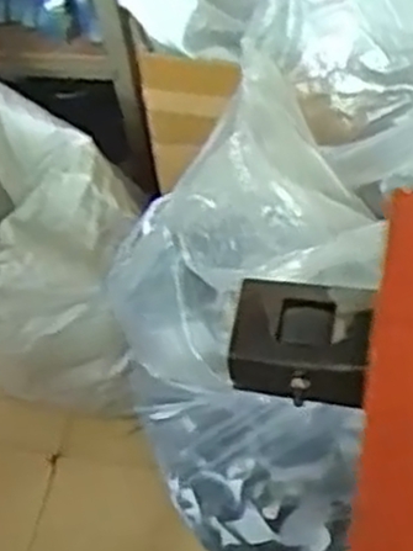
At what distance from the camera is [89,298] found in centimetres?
137.1

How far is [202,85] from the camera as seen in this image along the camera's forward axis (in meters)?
1.28

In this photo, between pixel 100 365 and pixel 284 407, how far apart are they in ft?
1.85

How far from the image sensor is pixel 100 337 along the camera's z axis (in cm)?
144.0

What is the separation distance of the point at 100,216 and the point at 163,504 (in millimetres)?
492

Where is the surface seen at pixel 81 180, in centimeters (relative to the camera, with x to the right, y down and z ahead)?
(-18.4, -13.7, 142.7)

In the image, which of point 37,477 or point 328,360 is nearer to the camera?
point 328,360

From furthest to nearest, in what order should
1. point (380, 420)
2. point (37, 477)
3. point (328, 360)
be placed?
1. point (37, 477)
2. point (328, 360)
3. point (380, 420)

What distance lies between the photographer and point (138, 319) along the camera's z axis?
0.93m

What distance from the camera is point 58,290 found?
1.35 m

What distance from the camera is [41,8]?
1.50m

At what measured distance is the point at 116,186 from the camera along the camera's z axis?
4.968 feet

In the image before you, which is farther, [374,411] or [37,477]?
[37,477]

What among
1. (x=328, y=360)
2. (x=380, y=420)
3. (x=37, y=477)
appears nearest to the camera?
(x=380, y=420)

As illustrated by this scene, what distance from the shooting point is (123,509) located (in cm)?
156.7

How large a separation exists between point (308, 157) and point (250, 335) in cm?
28.7

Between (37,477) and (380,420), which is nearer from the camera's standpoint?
(380,420)

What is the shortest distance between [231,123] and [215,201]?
0.08m

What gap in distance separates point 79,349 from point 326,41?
75.0 centimetres

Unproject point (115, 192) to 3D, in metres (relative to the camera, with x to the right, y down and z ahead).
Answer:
(-0.141, -0.125, 1.492)

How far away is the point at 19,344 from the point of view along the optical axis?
1.45m

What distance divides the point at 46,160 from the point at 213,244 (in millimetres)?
731

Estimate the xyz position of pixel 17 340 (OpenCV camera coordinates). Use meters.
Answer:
(-0.287, 0.100, 1.442)
